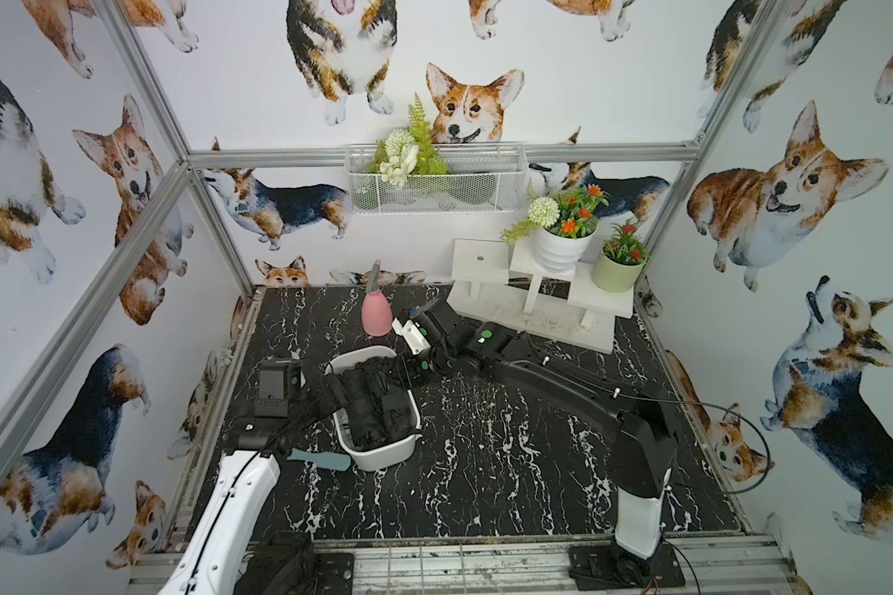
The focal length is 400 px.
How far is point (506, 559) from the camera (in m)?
0.775
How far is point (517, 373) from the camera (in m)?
0.558
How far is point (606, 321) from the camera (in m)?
1.131
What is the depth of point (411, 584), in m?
0.744
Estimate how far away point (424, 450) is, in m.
0.916
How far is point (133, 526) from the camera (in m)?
0.766
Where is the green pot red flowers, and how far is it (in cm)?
(618, 265), 94.2 cm
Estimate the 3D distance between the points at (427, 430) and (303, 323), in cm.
47.9
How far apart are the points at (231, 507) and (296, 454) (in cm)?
45.4
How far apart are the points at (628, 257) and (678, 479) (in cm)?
49.5
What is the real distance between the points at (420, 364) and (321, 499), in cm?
38.5
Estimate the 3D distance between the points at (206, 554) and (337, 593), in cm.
40.2
